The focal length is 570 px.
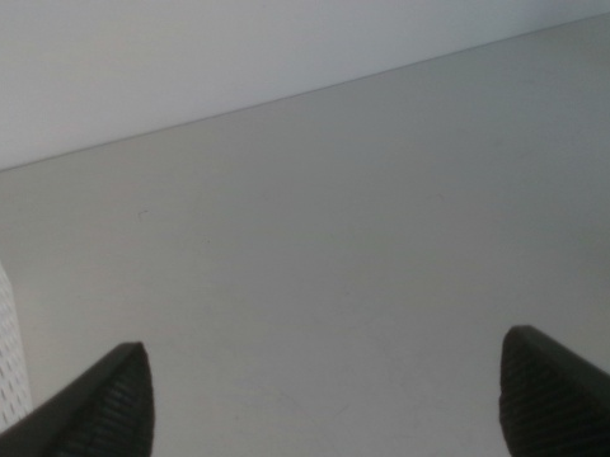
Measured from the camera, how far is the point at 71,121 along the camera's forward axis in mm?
577

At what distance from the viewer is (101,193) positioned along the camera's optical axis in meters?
0.555

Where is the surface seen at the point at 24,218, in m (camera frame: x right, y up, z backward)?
(-0.257, 0.009, -0.535)

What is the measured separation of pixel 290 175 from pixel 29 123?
0.839ft

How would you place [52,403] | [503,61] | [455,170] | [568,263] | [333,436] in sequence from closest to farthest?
[52,403] < [333,436] < [568,263] < [455,170] < [503,61]

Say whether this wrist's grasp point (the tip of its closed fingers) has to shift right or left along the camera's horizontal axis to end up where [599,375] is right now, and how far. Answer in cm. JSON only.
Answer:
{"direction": "right", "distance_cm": 4.2}

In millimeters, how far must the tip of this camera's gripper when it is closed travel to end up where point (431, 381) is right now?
305

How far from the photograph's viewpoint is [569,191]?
0.530 m

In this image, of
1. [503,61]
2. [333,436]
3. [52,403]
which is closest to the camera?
[52,403]

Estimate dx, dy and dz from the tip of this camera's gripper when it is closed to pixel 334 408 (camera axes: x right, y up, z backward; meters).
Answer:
(0.014, -0.091, -0.272)

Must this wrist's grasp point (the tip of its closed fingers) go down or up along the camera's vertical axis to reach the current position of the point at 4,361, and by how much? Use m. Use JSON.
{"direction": "down", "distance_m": 0.050}

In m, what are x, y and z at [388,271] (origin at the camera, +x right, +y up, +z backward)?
(0.069, -0.035, -0.475)

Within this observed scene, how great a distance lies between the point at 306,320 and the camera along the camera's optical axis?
444 mm

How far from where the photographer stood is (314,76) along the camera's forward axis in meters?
0.657

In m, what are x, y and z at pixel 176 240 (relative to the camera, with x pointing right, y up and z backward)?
(-0.113, -0.011, -0.509)

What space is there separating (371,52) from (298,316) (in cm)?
35.8

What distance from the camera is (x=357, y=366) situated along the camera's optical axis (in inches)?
16.29

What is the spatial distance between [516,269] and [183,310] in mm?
271

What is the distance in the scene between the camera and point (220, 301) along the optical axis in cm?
46.0

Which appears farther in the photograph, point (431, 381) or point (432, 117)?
point (432, 117)

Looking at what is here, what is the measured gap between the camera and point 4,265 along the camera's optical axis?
0.496m

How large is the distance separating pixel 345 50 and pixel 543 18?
281 millimetres

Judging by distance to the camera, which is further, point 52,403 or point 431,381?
point 431,381

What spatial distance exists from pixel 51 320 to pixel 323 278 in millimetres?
215

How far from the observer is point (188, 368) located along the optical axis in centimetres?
41.8

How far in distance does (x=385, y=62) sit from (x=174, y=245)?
1.141 feet
